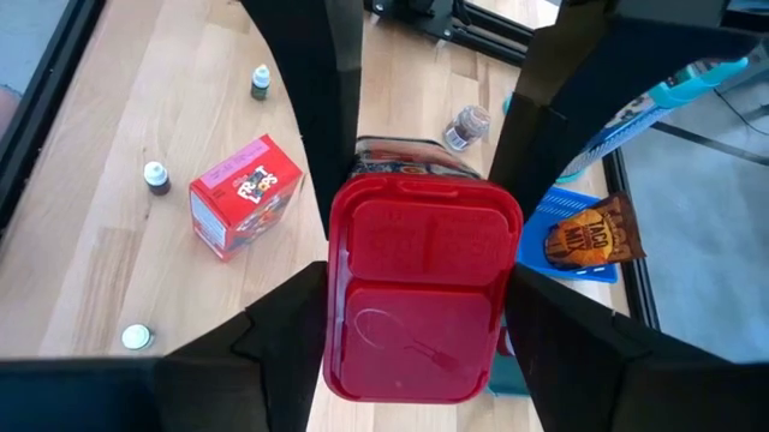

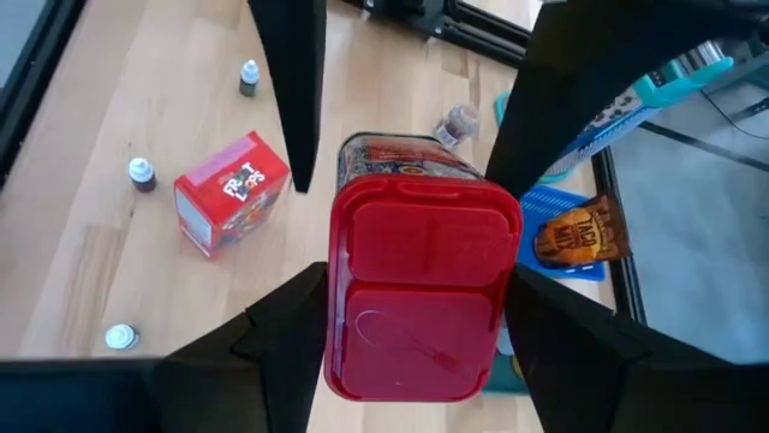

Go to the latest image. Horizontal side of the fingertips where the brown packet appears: right
